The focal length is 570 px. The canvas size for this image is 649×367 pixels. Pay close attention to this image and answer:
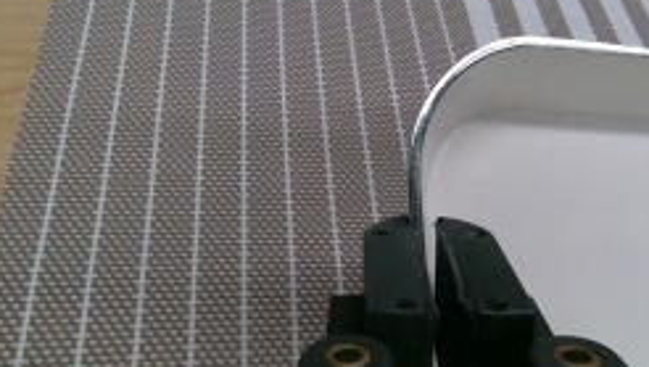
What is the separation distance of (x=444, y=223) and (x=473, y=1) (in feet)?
0.491

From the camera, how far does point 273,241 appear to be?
0.521 ft

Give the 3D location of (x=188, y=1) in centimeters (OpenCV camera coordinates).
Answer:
(-4.7, -6.3, 21.0)

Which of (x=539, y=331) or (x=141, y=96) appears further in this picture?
(x=141, y=96)

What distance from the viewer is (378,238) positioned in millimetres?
105

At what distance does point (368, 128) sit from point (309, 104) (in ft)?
0.067

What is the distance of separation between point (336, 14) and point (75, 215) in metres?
0.118

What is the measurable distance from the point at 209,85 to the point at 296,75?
0.095 ft

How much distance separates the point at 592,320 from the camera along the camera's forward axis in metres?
0.155

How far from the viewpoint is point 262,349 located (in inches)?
5.53

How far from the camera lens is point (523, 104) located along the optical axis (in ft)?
0.595

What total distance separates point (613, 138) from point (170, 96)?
14.4cm

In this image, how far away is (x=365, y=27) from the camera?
0.216m

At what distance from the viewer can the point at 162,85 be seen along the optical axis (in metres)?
0.185

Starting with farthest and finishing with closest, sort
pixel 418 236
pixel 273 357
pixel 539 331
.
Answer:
1. pixel 273 357
2. pixel 418 236
3. pixel 539 331

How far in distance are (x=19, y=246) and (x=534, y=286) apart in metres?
0.138

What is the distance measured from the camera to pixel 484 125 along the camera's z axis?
182 millimetres

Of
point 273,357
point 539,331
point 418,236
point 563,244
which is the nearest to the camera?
point 539,331

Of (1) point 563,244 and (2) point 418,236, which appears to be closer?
(2) point 418,236

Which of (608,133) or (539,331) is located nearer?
(539,331)

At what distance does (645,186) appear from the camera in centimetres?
17.8

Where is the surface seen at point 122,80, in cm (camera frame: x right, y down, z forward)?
(-6.1, -3.1, 18.4)

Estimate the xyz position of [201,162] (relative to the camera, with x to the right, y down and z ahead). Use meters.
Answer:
(-0.035, -0.006, 0.171)
